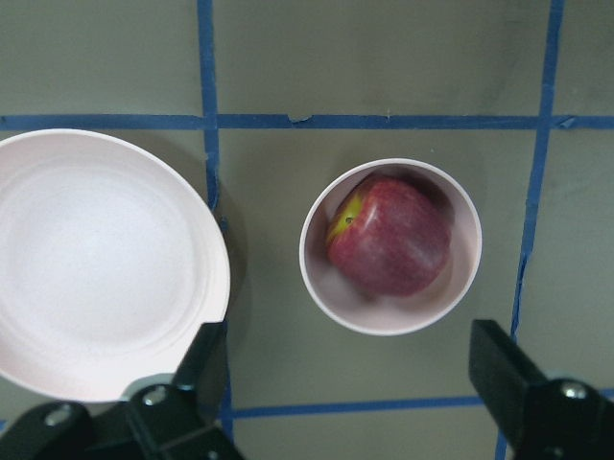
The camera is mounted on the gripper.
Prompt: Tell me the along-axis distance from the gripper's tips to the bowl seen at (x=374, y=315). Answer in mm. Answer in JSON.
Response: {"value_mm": 149}

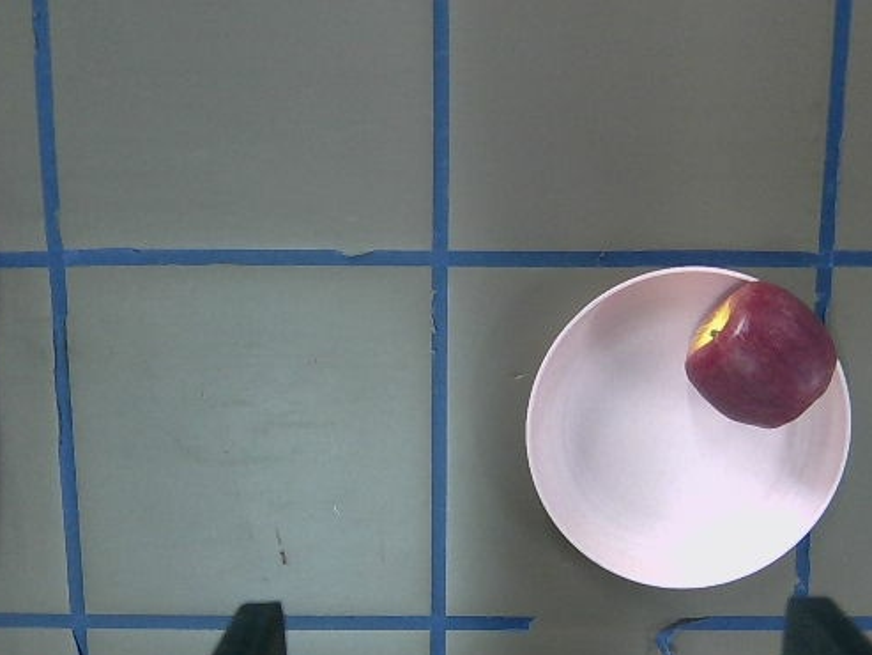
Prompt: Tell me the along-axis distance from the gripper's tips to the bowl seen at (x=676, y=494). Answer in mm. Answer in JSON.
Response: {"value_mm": 363}

